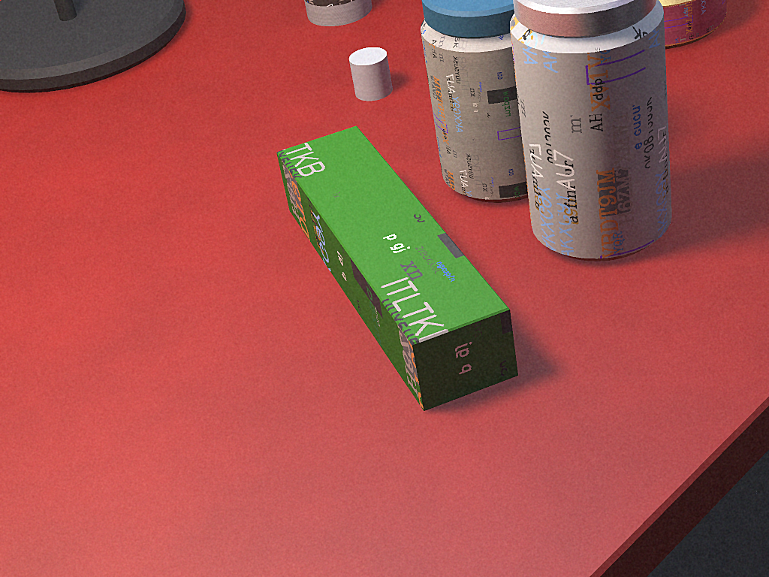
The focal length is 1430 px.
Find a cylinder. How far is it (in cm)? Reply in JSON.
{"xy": [371, 74], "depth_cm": 87.6}
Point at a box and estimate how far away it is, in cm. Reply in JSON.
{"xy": [399, 269], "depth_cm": 66.7}
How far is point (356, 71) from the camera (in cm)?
87.8
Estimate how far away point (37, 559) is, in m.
0.60
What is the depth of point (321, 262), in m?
0.75
